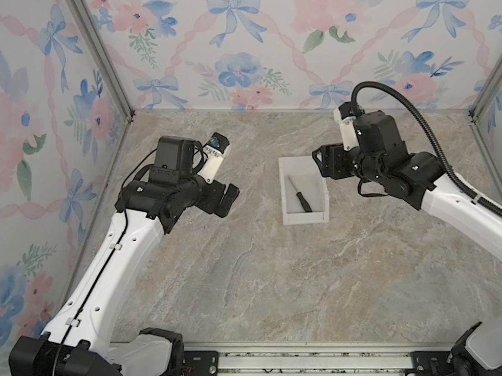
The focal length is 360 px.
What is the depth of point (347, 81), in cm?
117.0
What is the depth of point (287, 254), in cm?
92.1
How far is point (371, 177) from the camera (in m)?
0.640
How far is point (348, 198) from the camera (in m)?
1.023
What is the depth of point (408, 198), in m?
0.574
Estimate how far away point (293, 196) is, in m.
1.025
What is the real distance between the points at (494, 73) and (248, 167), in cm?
80.4
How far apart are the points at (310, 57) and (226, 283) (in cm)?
67.6
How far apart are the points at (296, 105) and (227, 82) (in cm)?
25.0
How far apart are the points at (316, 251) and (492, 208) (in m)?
0.504
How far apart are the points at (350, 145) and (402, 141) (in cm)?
12.4
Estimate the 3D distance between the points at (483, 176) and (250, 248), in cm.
70.5
